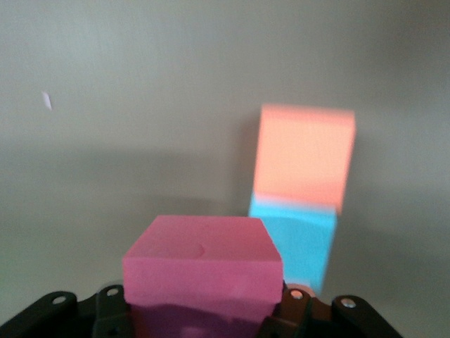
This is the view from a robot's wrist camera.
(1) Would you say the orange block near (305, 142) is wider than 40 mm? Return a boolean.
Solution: true
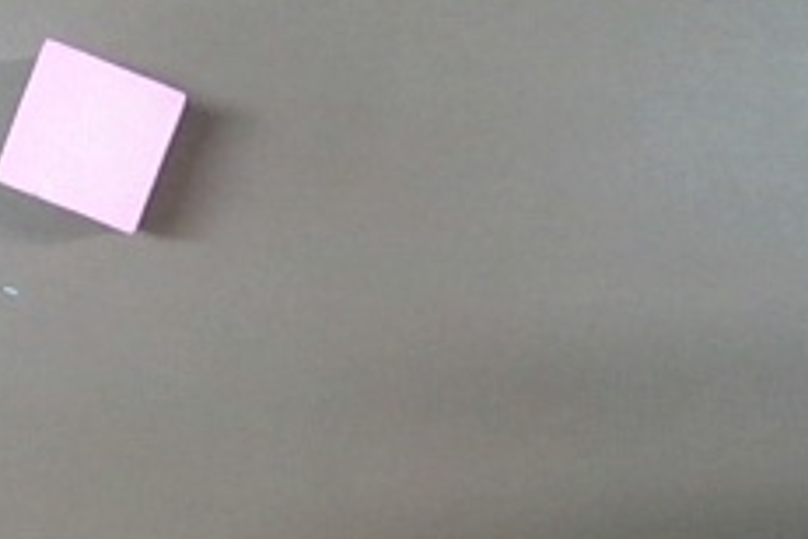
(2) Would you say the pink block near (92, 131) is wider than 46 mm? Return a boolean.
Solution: true
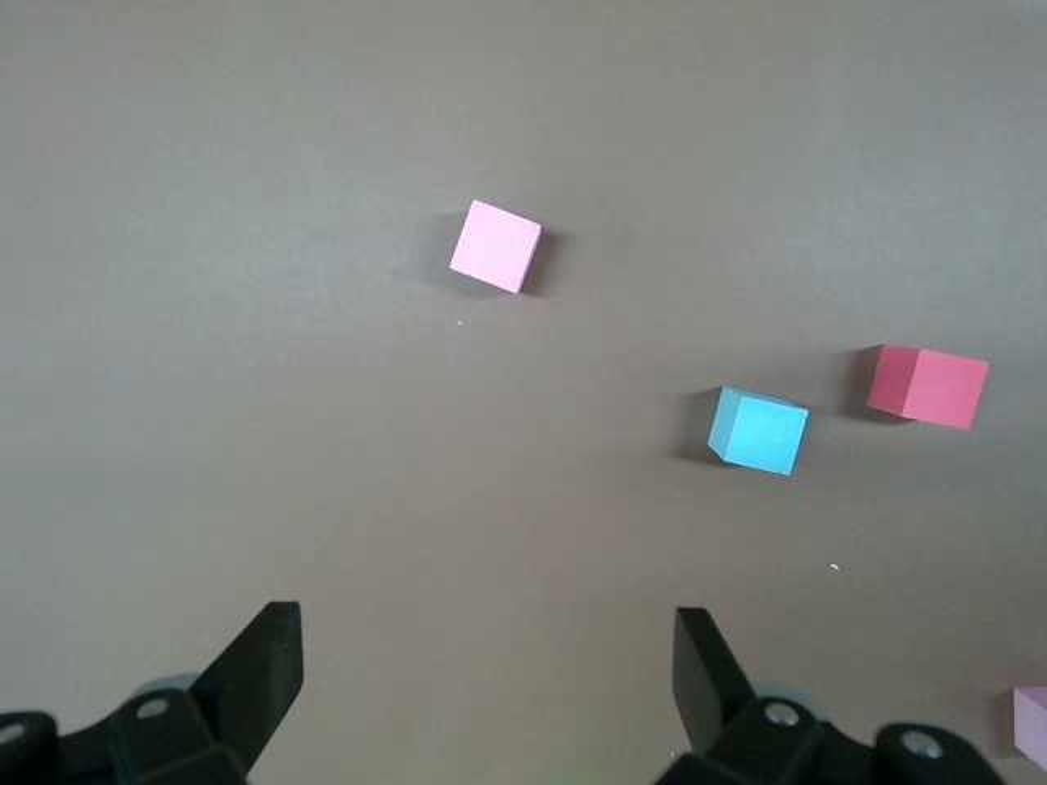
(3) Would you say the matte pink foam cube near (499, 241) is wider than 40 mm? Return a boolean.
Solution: true
